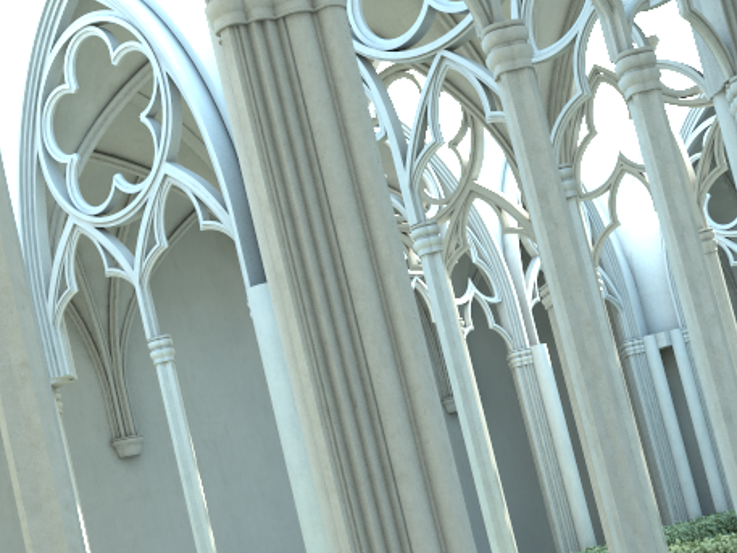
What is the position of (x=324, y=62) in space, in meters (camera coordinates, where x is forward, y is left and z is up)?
(5.81, 0.18, 0.85)

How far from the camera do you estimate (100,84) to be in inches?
597

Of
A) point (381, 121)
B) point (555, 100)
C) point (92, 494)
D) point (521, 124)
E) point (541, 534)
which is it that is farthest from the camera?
point (541, 534)

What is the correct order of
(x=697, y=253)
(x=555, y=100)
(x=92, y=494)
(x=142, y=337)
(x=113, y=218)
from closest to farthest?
(x=697, y=253) < (x=113, y=218) < (x=555, y=100) < (x=92, y=494) < (x=142, y=337)

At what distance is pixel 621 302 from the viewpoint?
24299 mm

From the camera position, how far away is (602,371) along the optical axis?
696cm

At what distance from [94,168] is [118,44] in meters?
6.29

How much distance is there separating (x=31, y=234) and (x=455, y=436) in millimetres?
13729

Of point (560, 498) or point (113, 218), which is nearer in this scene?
point (113, 218)

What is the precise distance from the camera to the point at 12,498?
62.9ft

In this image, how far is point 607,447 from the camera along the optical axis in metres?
6.89

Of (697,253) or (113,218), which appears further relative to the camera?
(113,218)

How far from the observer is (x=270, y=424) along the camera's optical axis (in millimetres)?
23256

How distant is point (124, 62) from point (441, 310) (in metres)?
5.72

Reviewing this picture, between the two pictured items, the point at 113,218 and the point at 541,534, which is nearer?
the point at 113,218

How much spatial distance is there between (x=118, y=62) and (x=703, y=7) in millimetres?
6155

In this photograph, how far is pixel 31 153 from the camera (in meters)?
14.5

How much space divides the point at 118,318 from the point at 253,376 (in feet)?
9.87

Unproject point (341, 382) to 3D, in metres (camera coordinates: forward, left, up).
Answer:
(5.51, 0.11, -0.41)

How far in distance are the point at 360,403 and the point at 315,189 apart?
0.87 metres

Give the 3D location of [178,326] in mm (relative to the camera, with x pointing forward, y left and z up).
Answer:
(22428, 2995, -786)

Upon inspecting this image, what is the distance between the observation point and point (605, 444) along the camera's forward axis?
6.89 metres

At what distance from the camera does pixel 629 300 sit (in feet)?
79.8
